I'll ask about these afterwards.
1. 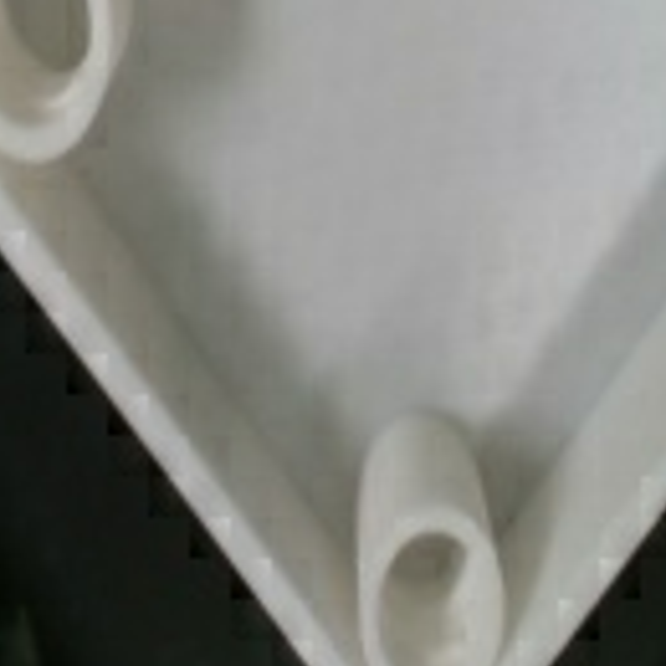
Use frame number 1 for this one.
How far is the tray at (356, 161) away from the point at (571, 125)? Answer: 49 millimetres
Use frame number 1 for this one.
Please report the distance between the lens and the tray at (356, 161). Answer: 186 millimetres
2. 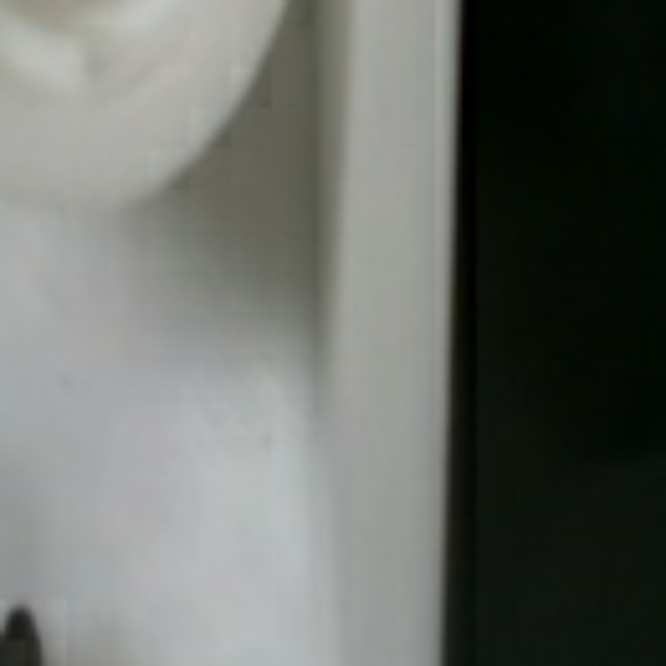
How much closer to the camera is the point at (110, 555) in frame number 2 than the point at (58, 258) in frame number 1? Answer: 76 millimetres
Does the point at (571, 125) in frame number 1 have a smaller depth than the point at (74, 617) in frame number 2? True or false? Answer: false
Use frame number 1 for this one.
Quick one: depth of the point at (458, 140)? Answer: 185 millimetres
